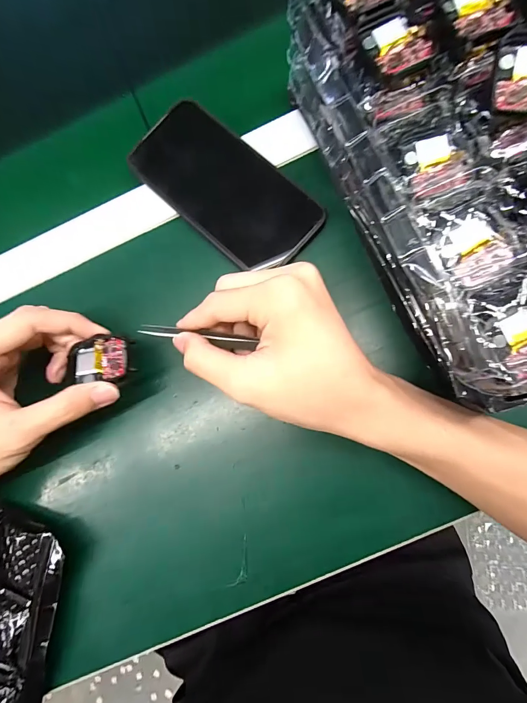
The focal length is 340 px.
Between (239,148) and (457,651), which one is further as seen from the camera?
(457,651)

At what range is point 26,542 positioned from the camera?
256 millimetres

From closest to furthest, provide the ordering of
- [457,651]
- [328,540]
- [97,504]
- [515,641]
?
1. [328,540]
2. [97,504]
3. [457,651]
4. [515,641]

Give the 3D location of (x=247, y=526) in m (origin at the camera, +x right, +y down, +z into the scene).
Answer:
(-0.011, 0.127, 0.252)

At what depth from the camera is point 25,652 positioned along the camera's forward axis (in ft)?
0.80

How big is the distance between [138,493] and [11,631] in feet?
0.42

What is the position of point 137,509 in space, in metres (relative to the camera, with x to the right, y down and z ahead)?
(-0.097, 0.121, 0.264)

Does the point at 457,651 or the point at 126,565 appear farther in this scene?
the point at 457,651

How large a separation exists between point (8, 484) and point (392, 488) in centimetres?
29.1

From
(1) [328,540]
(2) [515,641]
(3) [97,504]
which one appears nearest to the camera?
(1) [328,540]

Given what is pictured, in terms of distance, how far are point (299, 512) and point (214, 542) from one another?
0.07m

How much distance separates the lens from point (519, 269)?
185mm

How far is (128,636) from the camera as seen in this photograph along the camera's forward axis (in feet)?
0.82

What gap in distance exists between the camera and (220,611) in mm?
242

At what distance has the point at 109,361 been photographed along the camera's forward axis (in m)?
0.24

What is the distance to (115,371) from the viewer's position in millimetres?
236

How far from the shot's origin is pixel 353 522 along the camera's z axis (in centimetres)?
24.3

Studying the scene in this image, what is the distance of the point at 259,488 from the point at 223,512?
0.03m

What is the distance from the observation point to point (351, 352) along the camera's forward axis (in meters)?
0.20

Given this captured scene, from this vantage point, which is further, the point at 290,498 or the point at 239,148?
the point at 239,148

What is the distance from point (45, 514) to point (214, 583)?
0.14 meters

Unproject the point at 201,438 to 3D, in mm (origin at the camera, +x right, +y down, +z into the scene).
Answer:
(-47, 66, 264)
